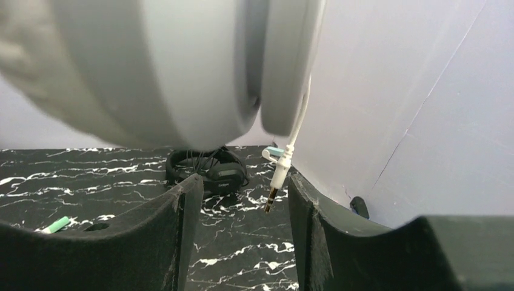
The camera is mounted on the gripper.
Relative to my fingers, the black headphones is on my left.
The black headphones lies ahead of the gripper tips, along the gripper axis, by 22.9 centimeters.
